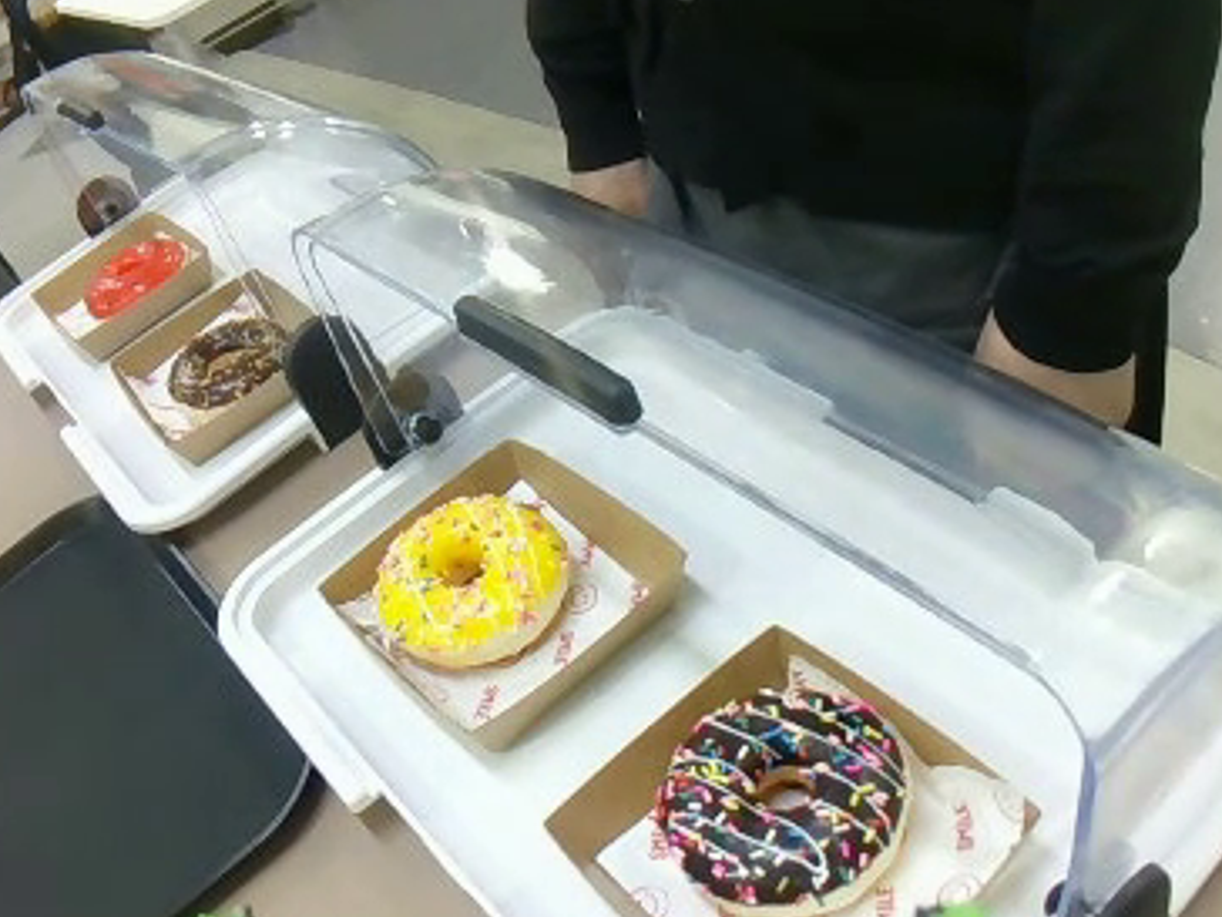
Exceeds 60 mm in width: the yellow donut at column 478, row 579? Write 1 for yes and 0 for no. 1
